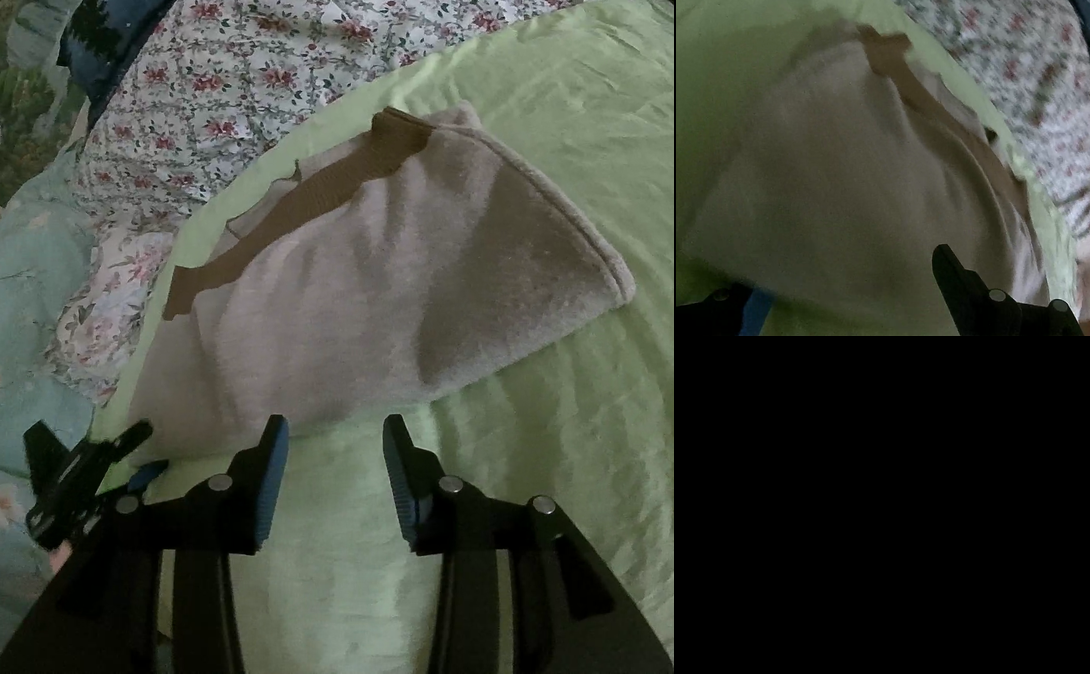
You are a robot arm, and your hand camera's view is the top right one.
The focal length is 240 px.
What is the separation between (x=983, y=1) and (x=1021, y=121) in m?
0.311

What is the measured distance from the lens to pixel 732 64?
0.436ft

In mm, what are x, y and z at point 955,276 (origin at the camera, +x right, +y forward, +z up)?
(30, 86, -43)

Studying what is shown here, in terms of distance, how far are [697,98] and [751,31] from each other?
9.1cm

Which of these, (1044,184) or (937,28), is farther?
(1044,184)

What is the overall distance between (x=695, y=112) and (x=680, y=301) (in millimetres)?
102

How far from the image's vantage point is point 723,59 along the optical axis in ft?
0.424

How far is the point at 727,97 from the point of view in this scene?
0.122 m

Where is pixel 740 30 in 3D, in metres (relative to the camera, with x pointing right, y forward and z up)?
(-0.114, 0.149, 0.118)

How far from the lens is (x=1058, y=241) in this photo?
0.568m

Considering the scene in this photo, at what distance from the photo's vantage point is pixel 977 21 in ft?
1.340

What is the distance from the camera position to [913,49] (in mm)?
350

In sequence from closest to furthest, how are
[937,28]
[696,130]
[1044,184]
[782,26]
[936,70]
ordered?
[696,130]
[782,26]
[936,70]
[937,28]
[1044,184]

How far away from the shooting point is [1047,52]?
0.402m

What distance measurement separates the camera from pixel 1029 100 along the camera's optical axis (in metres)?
0.495

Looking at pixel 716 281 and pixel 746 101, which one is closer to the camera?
pixel 716 281

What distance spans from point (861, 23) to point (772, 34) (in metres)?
0.152

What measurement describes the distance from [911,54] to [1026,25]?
0.971 ft

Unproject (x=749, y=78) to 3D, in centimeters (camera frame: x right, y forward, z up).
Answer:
(-9.0, 13.9, 6.4)

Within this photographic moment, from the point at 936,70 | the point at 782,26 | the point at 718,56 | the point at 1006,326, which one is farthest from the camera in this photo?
the point at 936,70

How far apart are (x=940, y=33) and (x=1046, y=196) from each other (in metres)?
0.568

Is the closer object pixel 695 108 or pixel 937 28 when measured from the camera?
pixel 695 108

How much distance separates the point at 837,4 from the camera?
26.3 centimetres
